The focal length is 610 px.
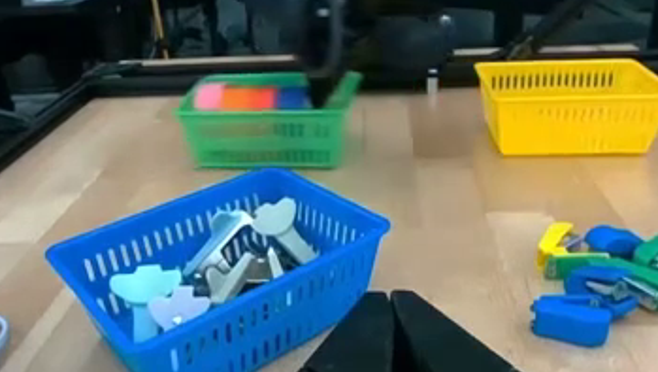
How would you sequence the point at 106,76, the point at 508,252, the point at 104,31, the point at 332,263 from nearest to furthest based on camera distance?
the point at 332,263 → the point at 508,252 → the point at 106,76 → the point at 104,31

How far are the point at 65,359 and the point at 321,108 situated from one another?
11.13 inches

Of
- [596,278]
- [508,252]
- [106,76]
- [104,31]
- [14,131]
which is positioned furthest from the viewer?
[104,31]

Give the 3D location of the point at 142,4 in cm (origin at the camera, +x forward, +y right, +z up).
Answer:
(232.4, -70.4, 68.0)

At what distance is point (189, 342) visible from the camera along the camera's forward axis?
26.2 cm

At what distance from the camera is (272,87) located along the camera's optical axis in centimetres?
58.9

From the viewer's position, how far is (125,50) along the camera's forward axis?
2.196m

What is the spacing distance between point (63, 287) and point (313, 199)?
171 millimetres

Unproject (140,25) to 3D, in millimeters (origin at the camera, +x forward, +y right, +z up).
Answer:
(2296, -703, 596)

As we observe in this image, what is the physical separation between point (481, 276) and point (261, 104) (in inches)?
11.15

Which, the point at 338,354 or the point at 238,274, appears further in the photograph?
the point at 238,274

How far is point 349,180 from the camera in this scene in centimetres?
50.6

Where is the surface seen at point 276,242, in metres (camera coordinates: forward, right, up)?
(0.352, -0.030, -0.033)

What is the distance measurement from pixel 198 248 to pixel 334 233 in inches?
3.32

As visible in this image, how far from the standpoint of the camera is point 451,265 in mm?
385

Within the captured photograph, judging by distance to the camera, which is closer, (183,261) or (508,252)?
(183,261)

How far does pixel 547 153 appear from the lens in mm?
526

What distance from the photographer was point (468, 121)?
616mm

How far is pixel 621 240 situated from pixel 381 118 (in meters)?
0.310

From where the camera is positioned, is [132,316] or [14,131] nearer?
[132,316]

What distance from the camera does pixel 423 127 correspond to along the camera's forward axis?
606 mm

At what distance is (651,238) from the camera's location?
37.0cm

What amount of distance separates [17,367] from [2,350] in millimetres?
20
